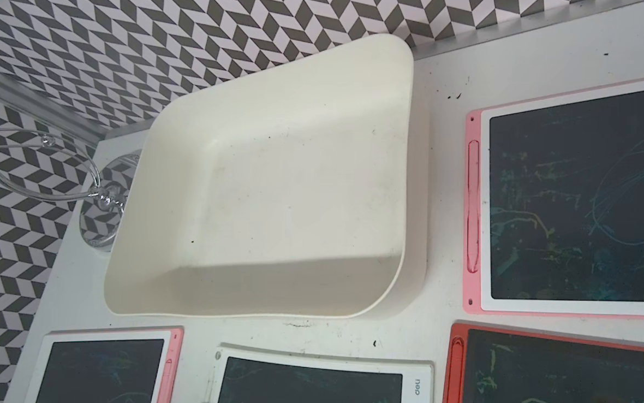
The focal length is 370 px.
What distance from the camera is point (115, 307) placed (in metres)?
0.412

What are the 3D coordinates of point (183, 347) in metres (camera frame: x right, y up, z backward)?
(-0.154, -0.155, -0.439)

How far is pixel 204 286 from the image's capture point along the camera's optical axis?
45.5 cm

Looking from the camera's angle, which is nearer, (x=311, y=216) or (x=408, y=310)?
(x=408, y=310)

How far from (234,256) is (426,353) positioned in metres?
0.246

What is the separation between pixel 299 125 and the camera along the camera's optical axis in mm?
468

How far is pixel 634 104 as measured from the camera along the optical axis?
0.934 feet

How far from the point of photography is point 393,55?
361 millimetres

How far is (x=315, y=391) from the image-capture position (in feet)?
1.109

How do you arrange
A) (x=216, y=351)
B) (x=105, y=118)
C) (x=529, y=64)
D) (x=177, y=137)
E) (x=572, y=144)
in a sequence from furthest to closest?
(x=105, y=118), (x=177, y=137), (x=216, y=351), (x=529, y=64), (x=572, y=144)

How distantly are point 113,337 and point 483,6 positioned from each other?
58.1 cm

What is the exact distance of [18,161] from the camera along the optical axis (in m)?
0.697

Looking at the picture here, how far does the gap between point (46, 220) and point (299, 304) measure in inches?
22.68

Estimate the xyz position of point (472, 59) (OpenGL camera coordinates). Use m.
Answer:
(0.167, 0.144, -0.385)

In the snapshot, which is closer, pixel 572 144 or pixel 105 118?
pixel 572 144

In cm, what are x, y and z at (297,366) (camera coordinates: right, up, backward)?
(-2.1, -14.9, -35.7)

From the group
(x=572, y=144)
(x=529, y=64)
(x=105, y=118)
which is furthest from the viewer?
(x=105, y=118)

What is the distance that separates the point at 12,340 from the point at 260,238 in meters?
0.517

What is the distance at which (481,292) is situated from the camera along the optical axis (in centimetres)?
29.3

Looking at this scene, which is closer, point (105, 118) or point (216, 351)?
point (216, 351)

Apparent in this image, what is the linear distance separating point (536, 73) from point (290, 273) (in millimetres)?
316

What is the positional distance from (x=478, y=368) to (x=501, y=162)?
172 millimetres

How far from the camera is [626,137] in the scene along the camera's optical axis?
0.278 m
